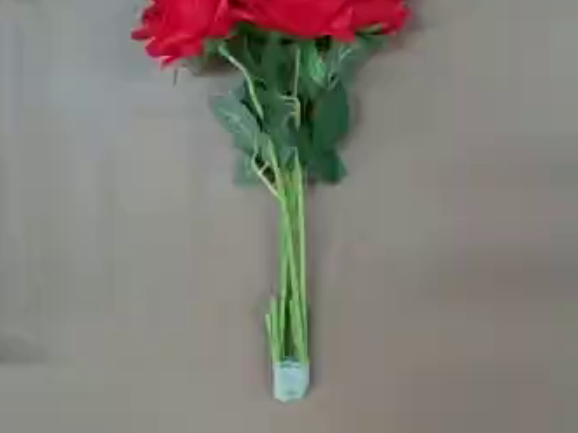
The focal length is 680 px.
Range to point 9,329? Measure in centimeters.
65.5 centimeters
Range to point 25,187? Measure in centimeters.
63.3 centimeters
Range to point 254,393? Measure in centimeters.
64.2 centimeters
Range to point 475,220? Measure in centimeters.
59.6 centimeters
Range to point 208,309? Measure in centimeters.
63.4 centimeters
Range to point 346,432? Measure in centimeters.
63.9 centimeters
